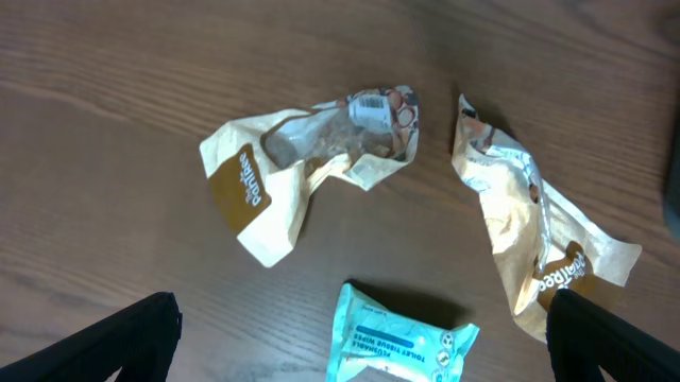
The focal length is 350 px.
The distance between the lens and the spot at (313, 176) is 0.328 m.
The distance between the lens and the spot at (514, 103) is 0.352 m.
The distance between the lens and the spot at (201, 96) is 0.373 m.
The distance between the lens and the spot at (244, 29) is 0.380 m.
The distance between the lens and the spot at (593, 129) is 0.344 m.
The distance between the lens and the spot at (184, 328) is 0.341 m.
